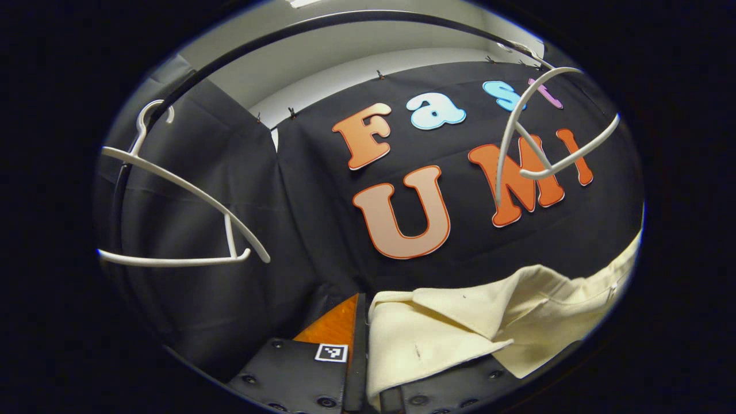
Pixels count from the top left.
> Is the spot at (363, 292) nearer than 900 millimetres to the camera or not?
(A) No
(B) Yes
(B) Yes
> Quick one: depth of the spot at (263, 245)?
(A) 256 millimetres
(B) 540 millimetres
(B) 540 millimetres
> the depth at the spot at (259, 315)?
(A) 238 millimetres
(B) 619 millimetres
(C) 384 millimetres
(C) 384 millimetres
